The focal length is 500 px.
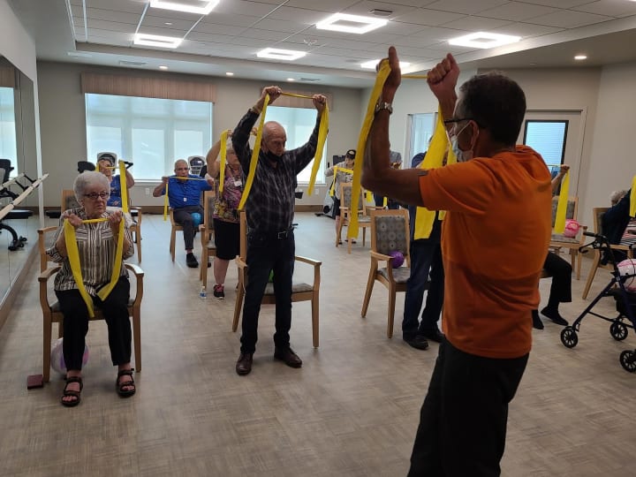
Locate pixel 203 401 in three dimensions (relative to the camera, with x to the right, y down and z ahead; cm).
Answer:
(-65, 93, 284)

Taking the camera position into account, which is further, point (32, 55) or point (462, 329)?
point (32, 55)

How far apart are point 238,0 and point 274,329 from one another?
3770 millimetres

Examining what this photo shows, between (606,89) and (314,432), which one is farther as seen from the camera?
(606,89)

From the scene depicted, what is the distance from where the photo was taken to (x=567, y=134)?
8172mm

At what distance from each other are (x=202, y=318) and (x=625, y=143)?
6686 millimetres

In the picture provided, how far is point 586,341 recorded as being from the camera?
405 centimetres

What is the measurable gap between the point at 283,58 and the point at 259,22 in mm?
2769

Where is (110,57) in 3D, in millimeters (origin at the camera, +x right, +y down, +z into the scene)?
(-3848, -3356, 9273)

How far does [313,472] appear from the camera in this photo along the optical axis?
226cm

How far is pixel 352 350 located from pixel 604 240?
2.10 meters

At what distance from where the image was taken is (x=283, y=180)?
3.17 m

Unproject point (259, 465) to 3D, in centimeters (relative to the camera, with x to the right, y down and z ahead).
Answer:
(-27, 104, 229)

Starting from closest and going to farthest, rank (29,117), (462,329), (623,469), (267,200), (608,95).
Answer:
(462,329), (623,469), (267,200), (29,117), (608,95)

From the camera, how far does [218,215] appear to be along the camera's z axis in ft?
15.6

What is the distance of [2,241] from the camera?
175 inches

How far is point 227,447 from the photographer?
2410 mm

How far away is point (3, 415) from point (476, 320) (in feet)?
8.25

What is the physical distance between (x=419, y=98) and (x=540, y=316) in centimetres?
679

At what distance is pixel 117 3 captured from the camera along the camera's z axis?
19.4 ft

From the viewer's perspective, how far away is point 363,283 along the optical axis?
5605mm

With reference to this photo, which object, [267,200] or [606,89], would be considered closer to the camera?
[267,200]

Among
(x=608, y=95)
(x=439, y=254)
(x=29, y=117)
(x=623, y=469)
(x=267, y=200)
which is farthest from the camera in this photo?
(x=608, y=95)
